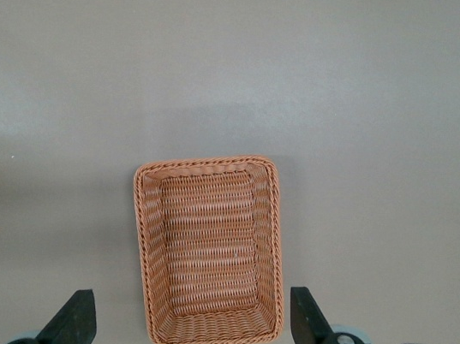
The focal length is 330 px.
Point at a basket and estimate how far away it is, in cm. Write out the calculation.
Pixel: (208, 212)
Endpoints: (140, 257), (280, 248)
Apparent size = √((280 - 140)² + (257 - 248)²) = 140 px
Actual size ≈ 23.8 cm
Distance from the camera = focal length × actual size / apparent size = 330 × 23.8 / 140 = 56.1 cm
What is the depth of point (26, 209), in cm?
63.0
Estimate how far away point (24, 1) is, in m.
0.59
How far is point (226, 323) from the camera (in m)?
0.60
